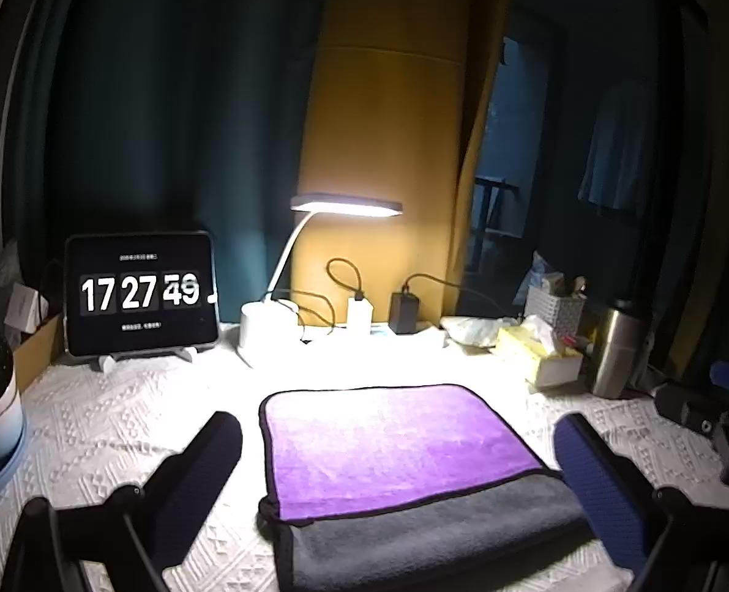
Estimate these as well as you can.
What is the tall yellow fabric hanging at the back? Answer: Curtain
Farther one, the surface at <526, 314> or the tablet clock at pixel <141, 294>? Answer: The surface at <526, 314> sits farther back.
From where this photo was taken, how far away is the white textured tablecloth at pixel <110, 435>? Answer: It's 32.6 centimeters away.
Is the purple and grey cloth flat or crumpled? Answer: It is lying mostly flat, with its grey edge folded over the purple side.
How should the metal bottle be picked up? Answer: Grip it firmly around its body and keep it upright.
